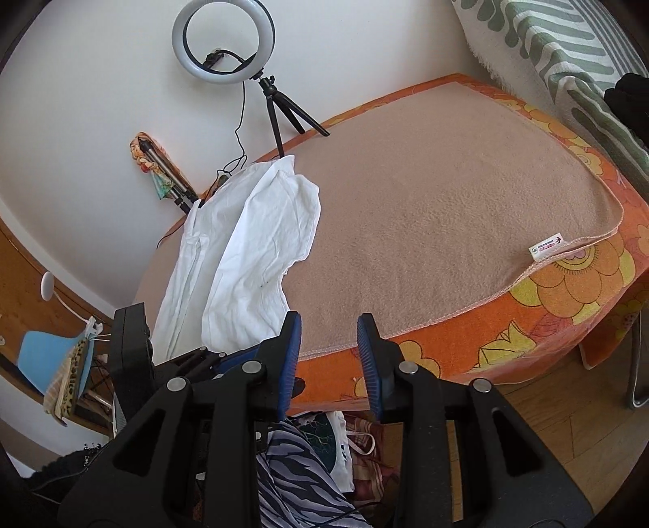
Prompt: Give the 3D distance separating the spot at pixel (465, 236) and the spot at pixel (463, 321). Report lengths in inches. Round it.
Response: 3 inches

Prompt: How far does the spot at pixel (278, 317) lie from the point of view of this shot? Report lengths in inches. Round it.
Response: 10 inches

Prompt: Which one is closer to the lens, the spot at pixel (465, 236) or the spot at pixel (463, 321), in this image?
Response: the spot at pixel (463, 321)

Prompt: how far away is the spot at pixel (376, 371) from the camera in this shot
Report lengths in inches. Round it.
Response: 3 inches

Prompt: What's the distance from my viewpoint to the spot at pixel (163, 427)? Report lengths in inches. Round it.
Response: 2 inches

